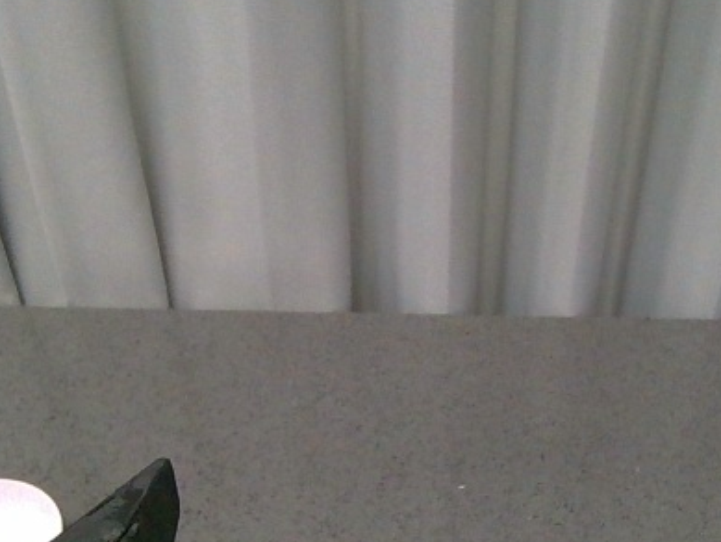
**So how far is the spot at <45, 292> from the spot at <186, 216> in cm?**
16.7

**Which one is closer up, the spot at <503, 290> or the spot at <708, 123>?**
spot at <708, 123>

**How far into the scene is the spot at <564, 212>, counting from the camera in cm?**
65.5

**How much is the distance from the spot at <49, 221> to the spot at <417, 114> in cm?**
33.6

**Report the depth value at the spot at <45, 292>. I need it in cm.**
72.6

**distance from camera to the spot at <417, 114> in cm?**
61.6

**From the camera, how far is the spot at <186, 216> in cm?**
68.3

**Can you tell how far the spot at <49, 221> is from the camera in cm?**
66.7

